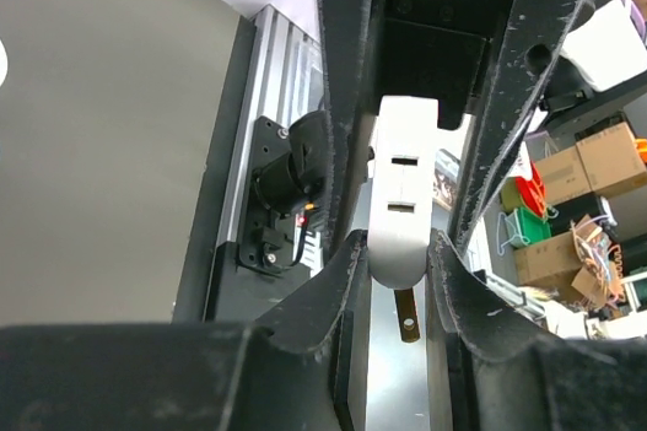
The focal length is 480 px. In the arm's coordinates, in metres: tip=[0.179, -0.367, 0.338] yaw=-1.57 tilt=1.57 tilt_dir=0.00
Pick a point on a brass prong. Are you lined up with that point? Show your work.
Brass prong: pixel (410, 316)
Going straight down, the gripper lands at: (27, 415)
Error right in the picture ≈ 0.009 m
Error up in the picture ≈ -0.021 m (as if seen from straight overhead; perspective puts the point's pixel above the landing spot)
Picture right, in the arm's axes = (cos(yaw), sin(yaw)) = (cos(-1.57), sin(-1.57)) = (0.001, -1.000)
Picture up, in the arm's axes = (-sin(yaw), cos(yaw)) = (1.000, 0.001)
Move = error right * picture right + error up * picture up = 0.009 * (0.001, -1.000) + (-0.021) * (1.000, 0.001) = (-0.021, -0.009) m
New position = tip + move = (0.179, -0.367) + (-0.021, -0.009) = (0.158, -0.376) m
Distance to move = sqrt((-0.021)^2 + (-0.009)^2) = 0.023 m
Lined up (within 0.02 m)? 0.023 >= 0.02, so no
